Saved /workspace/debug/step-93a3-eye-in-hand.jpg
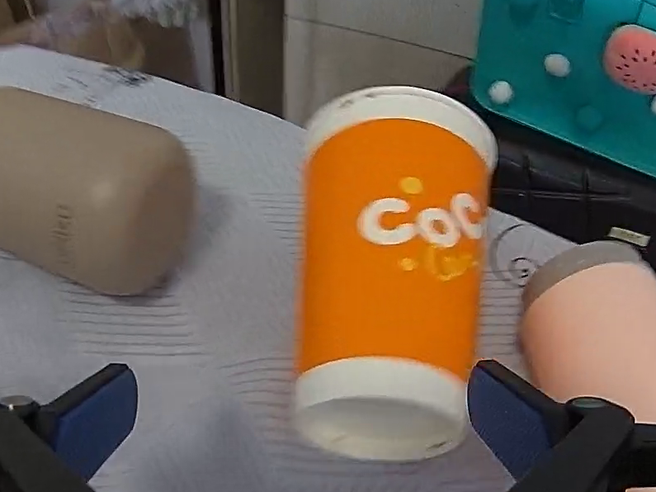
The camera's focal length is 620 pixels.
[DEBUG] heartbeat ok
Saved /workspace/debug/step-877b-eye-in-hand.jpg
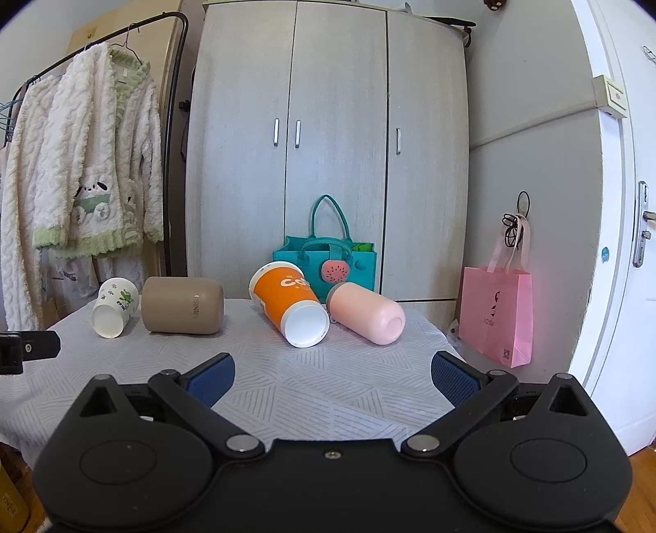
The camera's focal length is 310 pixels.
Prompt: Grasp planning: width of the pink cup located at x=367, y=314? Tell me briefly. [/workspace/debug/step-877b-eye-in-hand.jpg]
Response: 2.3 inches or so.

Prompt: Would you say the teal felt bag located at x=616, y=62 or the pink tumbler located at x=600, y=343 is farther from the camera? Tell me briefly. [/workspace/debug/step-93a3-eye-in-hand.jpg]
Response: The teal felt bag lies farther out.

